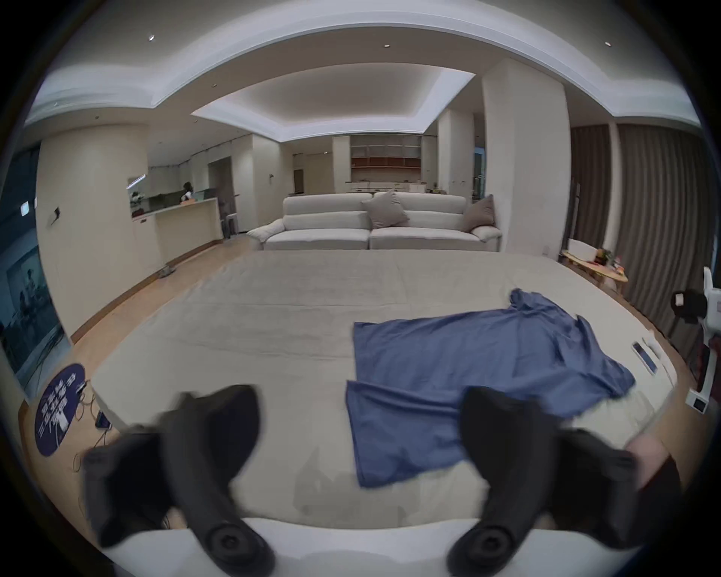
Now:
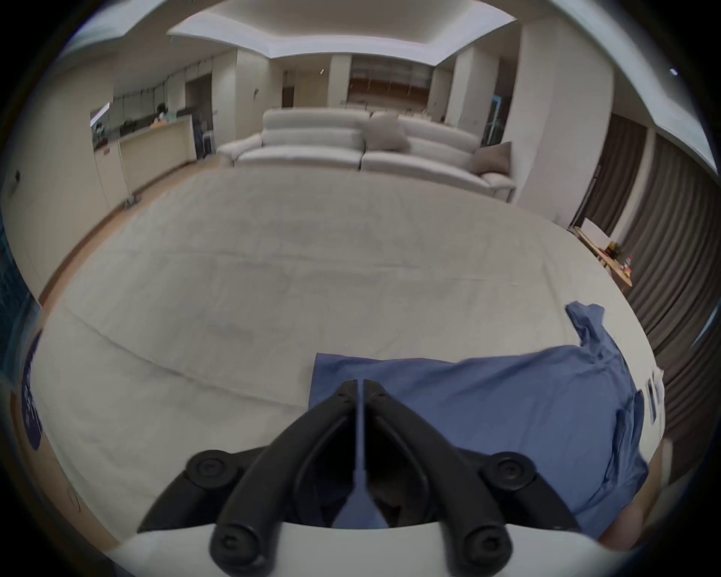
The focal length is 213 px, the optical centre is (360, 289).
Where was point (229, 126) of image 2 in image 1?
[250, 208]
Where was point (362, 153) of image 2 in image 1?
[369, 232]
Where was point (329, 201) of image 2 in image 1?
[350, 274]
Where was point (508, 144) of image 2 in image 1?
[490, 197]
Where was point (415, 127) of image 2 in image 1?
[411, 201]
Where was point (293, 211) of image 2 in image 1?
[328, 281]
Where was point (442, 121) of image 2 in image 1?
[435, 187]
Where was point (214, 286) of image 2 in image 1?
[291, 319]
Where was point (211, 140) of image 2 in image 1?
[235, 221]
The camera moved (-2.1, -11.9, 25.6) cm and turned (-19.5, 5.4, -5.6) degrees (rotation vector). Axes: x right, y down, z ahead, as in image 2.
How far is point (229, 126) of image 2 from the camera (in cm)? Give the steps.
Match in image 1: (250, 208)
Lens distortion: too large to triangulate
Depth by eye ≈ 295.1 cm
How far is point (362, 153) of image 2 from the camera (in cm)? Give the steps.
Match in image 1: (369, 232)
Lens distortion: too large to triangulate
Depth by eye ≈ 167.4 cm
